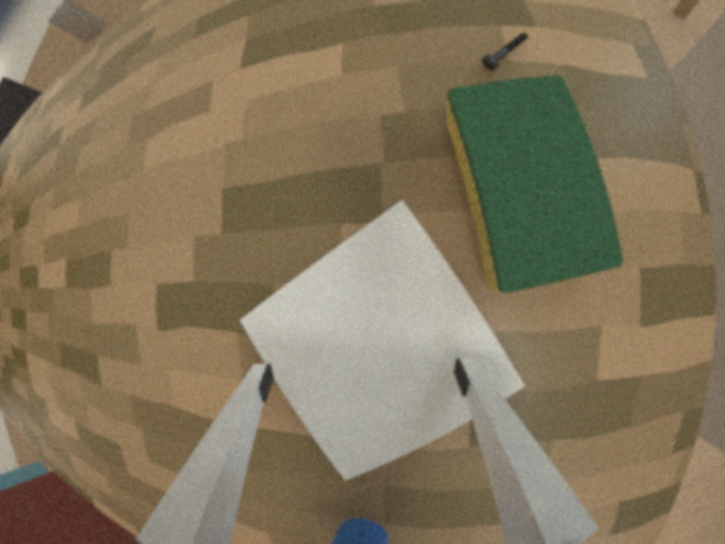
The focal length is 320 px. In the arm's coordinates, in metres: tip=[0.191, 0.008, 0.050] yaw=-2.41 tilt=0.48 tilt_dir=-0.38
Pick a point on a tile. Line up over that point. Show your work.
Tile: at (376, 345)
Where the gripper would land: (370, 361)
Gap right in the image: about 0.002 m
Gap up in the image: about 0.007 m
Image right, in the arm's axes = (cos(yaw), sin(yaw)) = (cos(-2.41), sin(-2.41)) = (-0.744, -0.668)
Image up, in the arm's axes = (-sin(yaw), cos(yaw)) = (0.668, -0.744)
Move = gap right * image right + gap up * image up = 0.002 * (-0.744, -0.668) + 0.007 * (0.668, -0.744) = (0.003, -0.007) m
Goal = tip + move = (0.191, 0.008) + (0.003, -0.007) = (0.194, 0.001) m
Length of the move = sqrt(0.003^2 + (-0.007)^2) = 0.008 m
Lined up to begin with (within 0.02 m)? 0.008 < 0.02, so yes
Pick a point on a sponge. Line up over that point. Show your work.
Sponge: at (532, 183)
Where the gripper would land: (370, 361)
Gap right in the image: about 0.069 m
Gap up in the image: about 0.071 m
Image right, in the arm's axes = (cos(yaw), sin(yaw)) = (cos(-2.41), sin(-2.41)) = (-0.744, -0.668)
Image up, in the arm's axes = (-sin(yaw), cos(yaw)) = (0.668, -0.744)
Move = gap right * image right + gap up * image up = 0.069 * (-0.744, -0.668) + 0.071 * (0.668, -0.744) = (-0.004, -0.099) m
Goal = tip + move = (0.191, 0.008) + (-0.004, -0.099) = (0.187, -0.091) m
Length of the move = sqrt((-0.004)^2 + (-0.099)^2) = 0.099 m
Lined up to begin with (within 0.02 m)? 0.099 >= 0.02, so no
